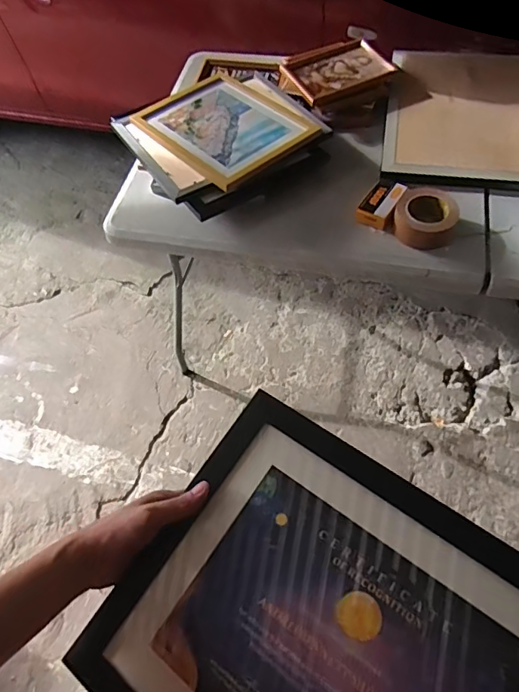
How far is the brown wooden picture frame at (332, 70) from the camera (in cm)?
119.0
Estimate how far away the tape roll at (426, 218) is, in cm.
94.9
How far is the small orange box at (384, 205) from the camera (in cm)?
98.3
